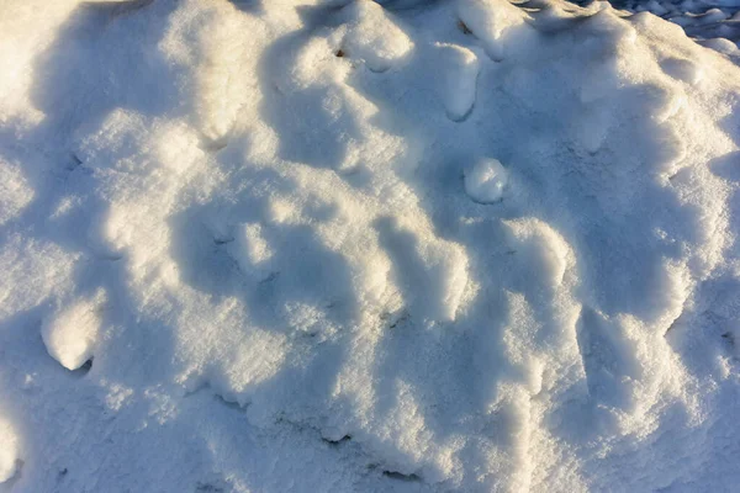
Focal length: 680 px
Report the depth value at the snow mound at pixel (74, 332).
Options: 1.52 meters | 0.46 meters | 0.83 meters | 2.77 meters
-> 1.52 meters
How far apart, point to point, are the snow mound at pixel (74, 332) and the point at (524, 178)?
Options: 1.12 meters | 4.41 meters | 2.22 meters | 8.76 meters
-> 1.12 meters
How far away from the viewer does the point at (657, 128) sit?
Options: 4.55 meters | 7.53 meters | 1.67 meters | 2.75 meters
-> 1.67 meters
Work out how far the point at (186, 133) is from the point at (657, 128).
Options: 1.85 meters | 1.15 meters
-> 1.15 meters
How far into the scene is the point at (268, 122), counting from the camera?
Options: 0.76 meters | 0.35 meters | 1.65 meters | 0.16 meters
-> 1.65 meters
What's the distance from my viewpoint to the point at (186, 133)?
Options: 1.60 meters | 0.38 meters | 0.78 meters
-> 1.60 meters
If I'm looking through this camera, how far away is the point at (524, 178)?
Options: 2.63 meters | 1.06 meters | 1.67 meters | 4.14 meters
-> 1.67 meters
